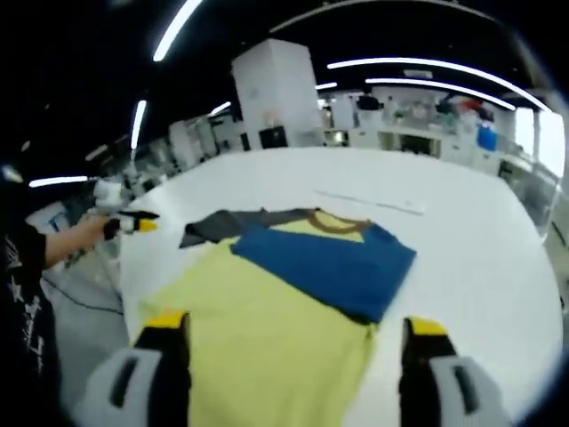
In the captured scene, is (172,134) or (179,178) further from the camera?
(172,134)

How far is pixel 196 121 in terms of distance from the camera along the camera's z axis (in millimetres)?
4608

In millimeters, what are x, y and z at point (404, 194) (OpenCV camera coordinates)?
(298, -96, 429)

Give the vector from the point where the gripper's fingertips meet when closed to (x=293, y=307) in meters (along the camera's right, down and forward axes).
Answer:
(-0.009, 0.045, 0.103)

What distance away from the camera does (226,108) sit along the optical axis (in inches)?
185.75

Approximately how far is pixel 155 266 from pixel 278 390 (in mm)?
391

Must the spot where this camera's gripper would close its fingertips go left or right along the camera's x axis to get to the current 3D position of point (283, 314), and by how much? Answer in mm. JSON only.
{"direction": "left", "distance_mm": 23}

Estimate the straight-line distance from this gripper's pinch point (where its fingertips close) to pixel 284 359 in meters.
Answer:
0.10

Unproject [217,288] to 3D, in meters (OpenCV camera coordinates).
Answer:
(-0.122, 0.095, 0.278)

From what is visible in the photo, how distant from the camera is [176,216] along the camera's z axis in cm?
58.8

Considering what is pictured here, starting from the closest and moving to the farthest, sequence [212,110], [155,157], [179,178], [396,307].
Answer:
1. [396,307]
2. [179,178]
3. [155,157]
4. [212,110]

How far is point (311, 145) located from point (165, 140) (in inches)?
176.77

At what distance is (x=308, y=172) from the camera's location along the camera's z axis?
68.8cm

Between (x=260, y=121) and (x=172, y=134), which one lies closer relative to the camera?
(x=260, y=121)

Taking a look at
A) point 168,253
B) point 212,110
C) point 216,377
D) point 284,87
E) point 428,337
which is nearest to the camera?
point 428,337

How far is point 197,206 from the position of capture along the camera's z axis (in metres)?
0.61

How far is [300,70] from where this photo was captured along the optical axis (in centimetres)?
228.7

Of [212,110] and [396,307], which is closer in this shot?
[396,307]

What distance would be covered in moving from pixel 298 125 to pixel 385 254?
2893 millimetres

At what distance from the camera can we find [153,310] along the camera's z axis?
0.25m

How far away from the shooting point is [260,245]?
347 millimetres

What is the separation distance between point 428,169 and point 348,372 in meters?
0.75

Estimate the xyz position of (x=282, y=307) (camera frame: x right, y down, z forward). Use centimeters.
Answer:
(-1.4, 10.2, 23.4)

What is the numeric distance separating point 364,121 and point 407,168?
1.84m

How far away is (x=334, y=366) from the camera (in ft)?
0.50

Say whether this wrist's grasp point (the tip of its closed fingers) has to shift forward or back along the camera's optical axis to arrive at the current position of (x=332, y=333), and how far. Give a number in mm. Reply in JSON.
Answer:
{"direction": "forward", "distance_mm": 62}

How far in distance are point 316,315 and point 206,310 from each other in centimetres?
16.2
